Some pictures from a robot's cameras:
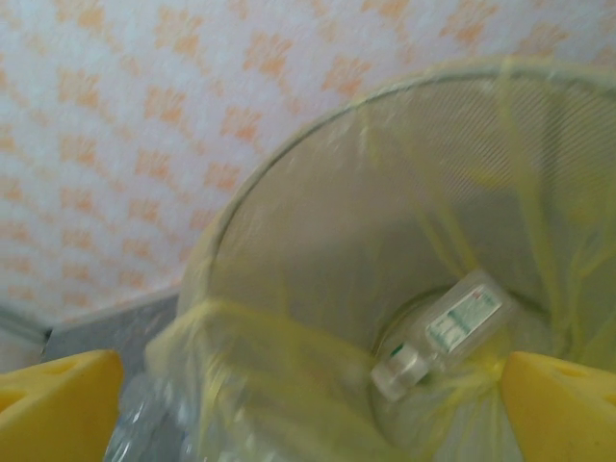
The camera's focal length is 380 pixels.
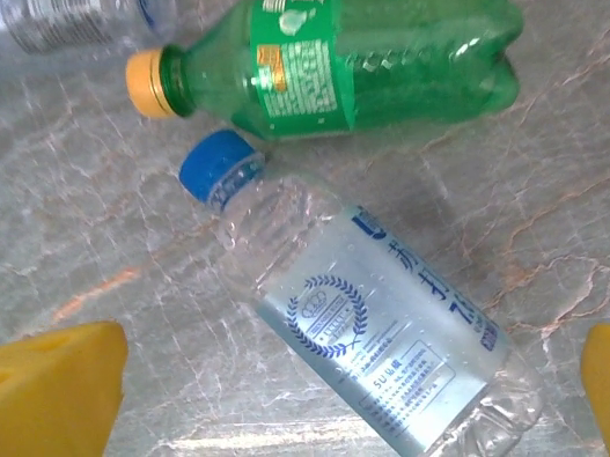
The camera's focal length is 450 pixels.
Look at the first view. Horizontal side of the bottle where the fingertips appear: left
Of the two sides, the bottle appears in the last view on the right.
